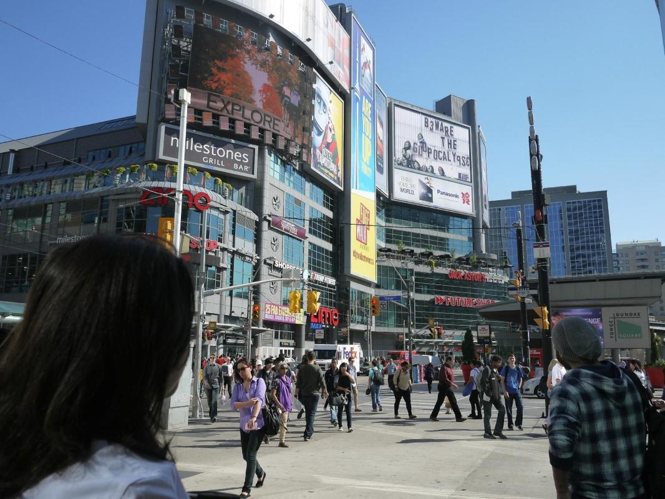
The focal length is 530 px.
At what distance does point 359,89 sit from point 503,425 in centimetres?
6725

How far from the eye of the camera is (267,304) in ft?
172

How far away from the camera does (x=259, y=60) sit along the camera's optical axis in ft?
183

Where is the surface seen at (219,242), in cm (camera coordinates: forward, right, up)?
(4728, -1007, 59)

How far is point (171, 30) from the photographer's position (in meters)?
52.0

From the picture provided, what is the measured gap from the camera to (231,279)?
4884 centimetres

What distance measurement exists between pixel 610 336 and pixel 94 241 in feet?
74.3

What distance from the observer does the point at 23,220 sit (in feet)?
166

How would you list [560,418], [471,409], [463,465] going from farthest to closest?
[471,409] > [463,465] > [560,418]

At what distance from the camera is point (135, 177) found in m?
47.5

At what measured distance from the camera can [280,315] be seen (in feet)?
178

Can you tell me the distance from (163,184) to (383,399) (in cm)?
2890

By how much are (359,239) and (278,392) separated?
202ft

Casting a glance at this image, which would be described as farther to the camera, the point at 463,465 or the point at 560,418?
the point at 463,465

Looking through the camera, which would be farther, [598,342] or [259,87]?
[259,87]

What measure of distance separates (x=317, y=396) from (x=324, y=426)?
2639mm

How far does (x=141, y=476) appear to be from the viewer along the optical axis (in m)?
0.97

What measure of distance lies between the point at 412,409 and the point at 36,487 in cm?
2052

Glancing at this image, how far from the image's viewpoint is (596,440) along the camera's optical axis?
2994 millimetres

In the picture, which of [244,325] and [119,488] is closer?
[119,488]

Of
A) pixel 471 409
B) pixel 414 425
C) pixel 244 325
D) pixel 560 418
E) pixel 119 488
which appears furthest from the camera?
pixel 244 325

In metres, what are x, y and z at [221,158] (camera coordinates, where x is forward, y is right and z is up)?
(52.00, -10.89, 8.93)

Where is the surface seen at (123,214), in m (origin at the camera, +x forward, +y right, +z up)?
(45.44, -17.99, 2.98)
